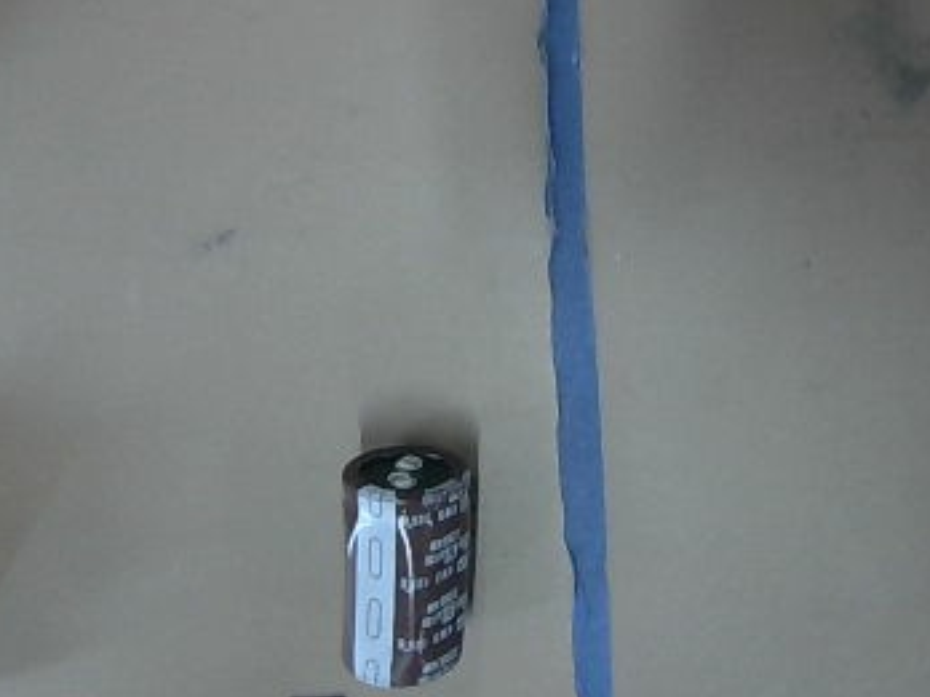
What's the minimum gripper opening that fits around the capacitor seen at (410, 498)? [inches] ~1.2 inches
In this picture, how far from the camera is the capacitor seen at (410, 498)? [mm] ~284 millimetres
